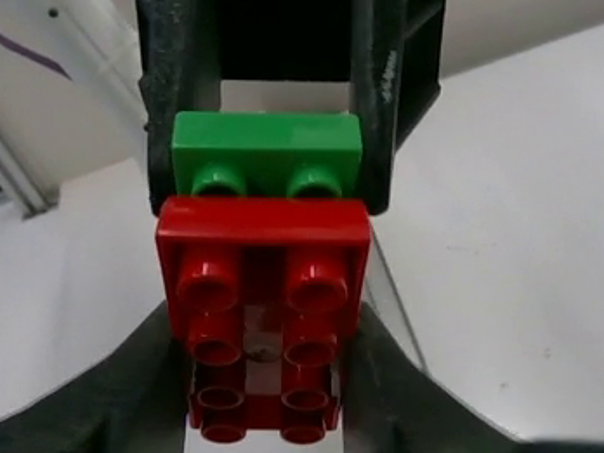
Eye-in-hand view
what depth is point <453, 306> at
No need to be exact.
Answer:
Roughly 54 cm.
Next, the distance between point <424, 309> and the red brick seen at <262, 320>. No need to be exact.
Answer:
Roughly 44 cm.
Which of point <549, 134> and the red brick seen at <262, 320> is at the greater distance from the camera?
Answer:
Point <549, 134>.
